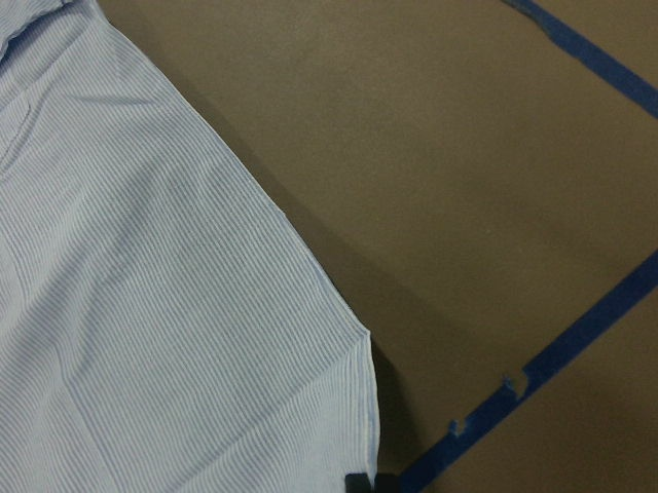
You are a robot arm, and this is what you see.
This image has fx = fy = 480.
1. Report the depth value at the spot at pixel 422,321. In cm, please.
21.4 cm
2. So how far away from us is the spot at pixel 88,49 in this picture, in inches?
12.1 in
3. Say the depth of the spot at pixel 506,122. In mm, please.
220 mm
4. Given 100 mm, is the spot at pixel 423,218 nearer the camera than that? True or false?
False
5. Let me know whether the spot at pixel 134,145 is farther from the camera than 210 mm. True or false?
True
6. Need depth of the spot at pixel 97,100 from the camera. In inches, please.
11.6 in
